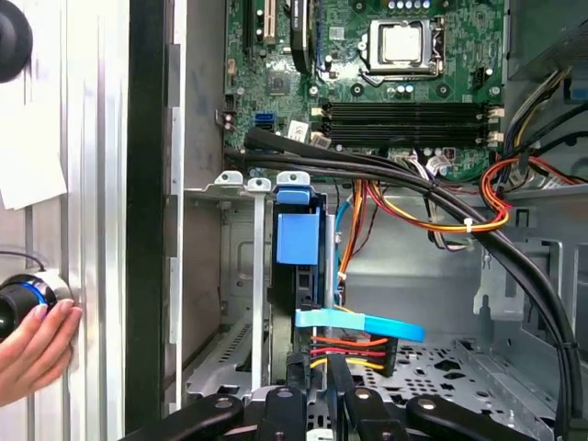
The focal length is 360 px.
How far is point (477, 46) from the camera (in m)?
0.316
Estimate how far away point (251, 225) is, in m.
0.348
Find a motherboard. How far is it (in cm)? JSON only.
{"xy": [397, 78], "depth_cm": 32.0}
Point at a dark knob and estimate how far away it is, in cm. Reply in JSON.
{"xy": [15, 28], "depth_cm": 36.1}
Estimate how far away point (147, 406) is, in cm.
18.1
